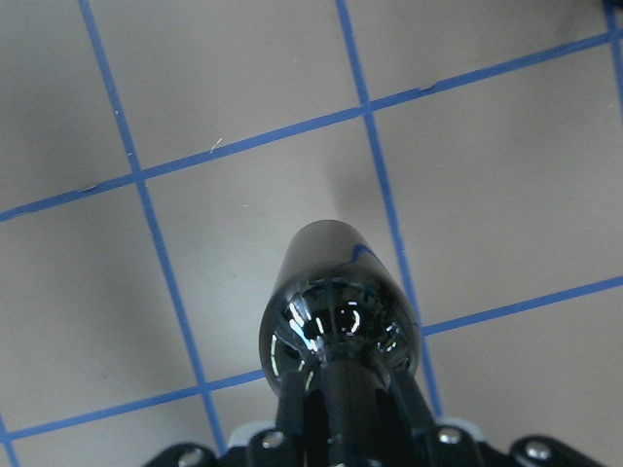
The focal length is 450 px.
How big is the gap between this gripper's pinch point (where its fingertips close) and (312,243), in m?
0.122

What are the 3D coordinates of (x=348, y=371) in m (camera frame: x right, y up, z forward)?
(0.010, -0.047, 0.151)

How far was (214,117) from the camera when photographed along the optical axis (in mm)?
449

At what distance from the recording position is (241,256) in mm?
468

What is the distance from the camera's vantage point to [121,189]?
0.462 meters

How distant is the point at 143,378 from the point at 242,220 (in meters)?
0.208

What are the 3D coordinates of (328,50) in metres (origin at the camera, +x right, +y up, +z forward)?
(0.011, 0.176, 0.438)

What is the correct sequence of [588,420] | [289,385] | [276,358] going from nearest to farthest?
[289,385] → [276,358] → [588,420]

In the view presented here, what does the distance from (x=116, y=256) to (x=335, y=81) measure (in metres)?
0.289

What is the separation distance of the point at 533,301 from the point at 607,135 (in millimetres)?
180

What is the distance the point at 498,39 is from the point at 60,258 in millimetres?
496

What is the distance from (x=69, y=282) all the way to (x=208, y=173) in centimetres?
19.1

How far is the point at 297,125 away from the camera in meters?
0.448

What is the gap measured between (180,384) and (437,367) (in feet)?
0.913

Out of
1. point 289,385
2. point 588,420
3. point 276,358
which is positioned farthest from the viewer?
point 588,420

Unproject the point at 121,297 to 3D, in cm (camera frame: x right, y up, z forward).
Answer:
(-20.8, -7.1, 47.8)

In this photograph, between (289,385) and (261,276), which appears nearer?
(289,385)

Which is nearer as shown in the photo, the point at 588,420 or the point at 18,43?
the point at 18,43

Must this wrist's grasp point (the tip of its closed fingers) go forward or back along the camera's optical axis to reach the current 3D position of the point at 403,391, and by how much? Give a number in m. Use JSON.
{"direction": "back", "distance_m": 0.018}

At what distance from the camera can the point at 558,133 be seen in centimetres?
44.3

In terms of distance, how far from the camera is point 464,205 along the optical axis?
455 mm

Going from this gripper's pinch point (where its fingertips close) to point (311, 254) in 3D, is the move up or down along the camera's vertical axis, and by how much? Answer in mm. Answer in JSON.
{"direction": "up", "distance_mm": 47}

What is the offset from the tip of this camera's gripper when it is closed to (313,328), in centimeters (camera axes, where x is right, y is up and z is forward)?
(-1.2, 2.1, 2.1)

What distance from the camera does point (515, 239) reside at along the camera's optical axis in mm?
459

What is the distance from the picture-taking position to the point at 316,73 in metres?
0.441

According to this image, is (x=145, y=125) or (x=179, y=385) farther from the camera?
(x=179, y=385)

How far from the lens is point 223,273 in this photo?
0.471 meters
